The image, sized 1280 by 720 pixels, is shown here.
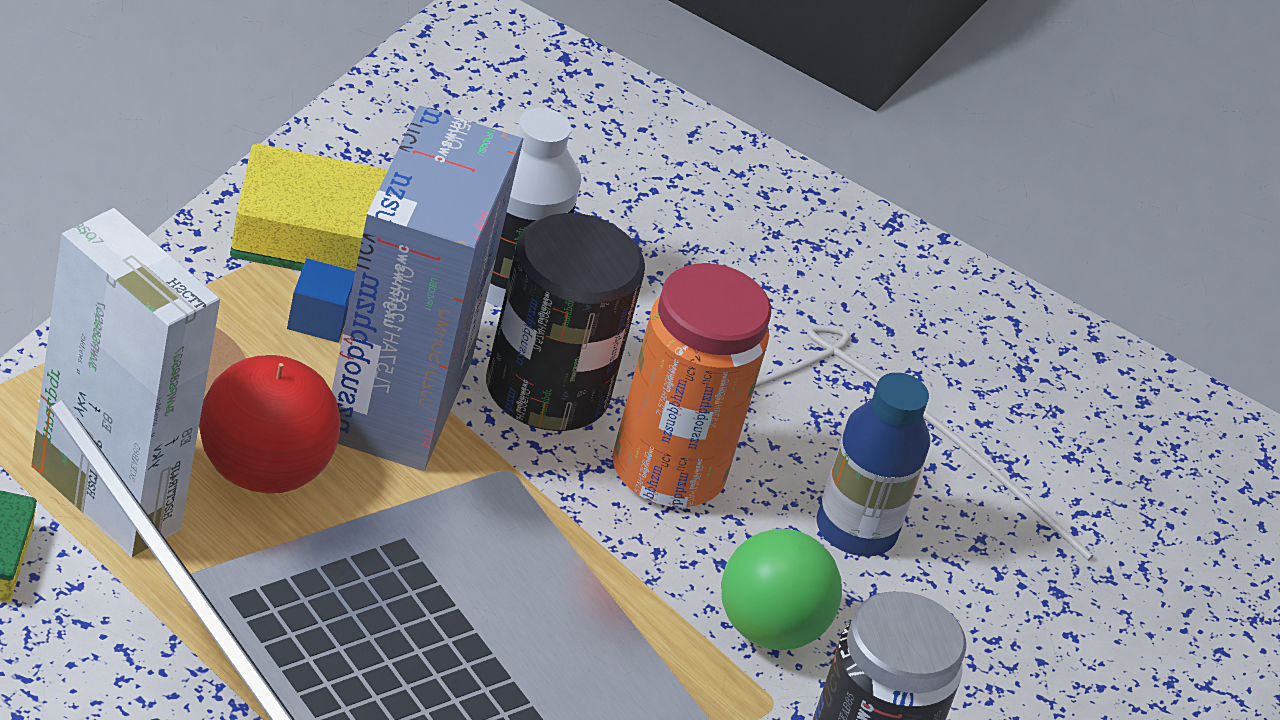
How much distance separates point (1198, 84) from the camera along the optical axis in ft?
12.27

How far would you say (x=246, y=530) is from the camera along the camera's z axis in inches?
85.37

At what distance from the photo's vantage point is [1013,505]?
2.30m

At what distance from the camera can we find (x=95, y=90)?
3.42 metres

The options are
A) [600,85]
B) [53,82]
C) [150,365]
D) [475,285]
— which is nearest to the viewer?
[150,365]

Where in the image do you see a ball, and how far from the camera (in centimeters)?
(781, 589), 213.6 centimeters

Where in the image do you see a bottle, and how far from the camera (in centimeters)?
[876, 468], 220.1 centimeters

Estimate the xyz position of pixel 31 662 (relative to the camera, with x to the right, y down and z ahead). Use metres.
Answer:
(-0.319, 0.159, 2.070)

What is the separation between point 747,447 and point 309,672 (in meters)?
0.34

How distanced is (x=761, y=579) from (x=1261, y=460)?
0.39 meters

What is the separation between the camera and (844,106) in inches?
142.06

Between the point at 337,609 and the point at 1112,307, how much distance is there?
148.5cm

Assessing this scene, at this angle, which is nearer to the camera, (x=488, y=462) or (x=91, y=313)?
(x=91, y=313)

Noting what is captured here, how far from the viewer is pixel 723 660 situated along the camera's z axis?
7.114ft

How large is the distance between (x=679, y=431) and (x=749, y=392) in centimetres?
4.5

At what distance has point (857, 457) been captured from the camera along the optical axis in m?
2.21

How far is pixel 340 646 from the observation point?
6.904ft

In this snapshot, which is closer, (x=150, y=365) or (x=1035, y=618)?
(x=150, y=365)

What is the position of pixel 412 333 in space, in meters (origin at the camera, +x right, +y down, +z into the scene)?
(-0.125, -0.015, 2.162)
